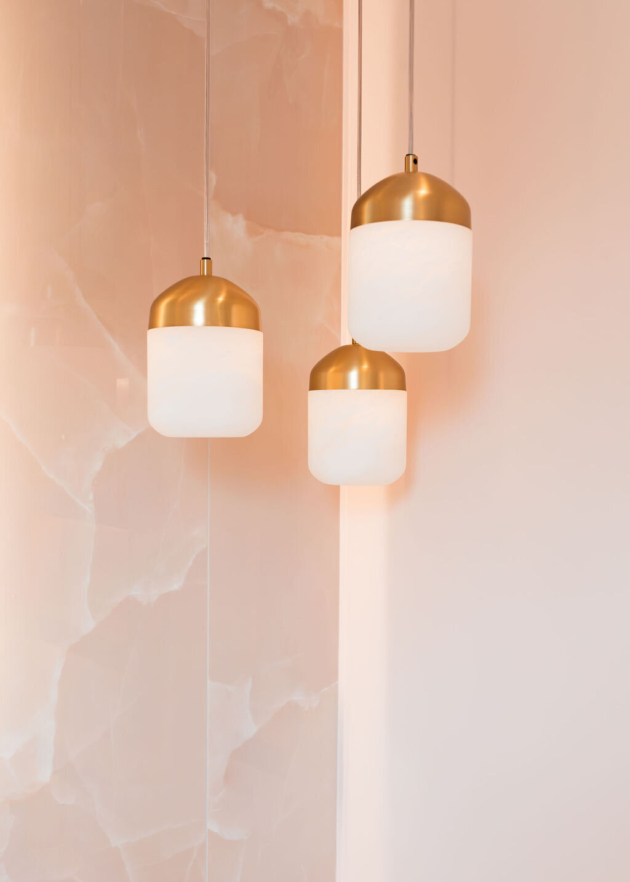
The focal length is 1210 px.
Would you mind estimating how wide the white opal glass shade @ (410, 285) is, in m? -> 0.132 m
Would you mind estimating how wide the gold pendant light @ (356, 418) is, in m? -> 0.128 m
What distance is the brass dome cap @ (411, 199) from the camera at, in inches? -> 51.0 in
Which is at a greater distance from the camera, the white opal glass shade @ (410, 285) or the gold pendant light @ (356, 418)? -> the gold pendant light
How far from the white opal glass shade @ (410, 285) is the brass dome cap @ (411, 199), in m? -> 0.091 m
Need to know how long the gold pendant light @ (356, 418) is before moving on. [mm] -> 188 mm
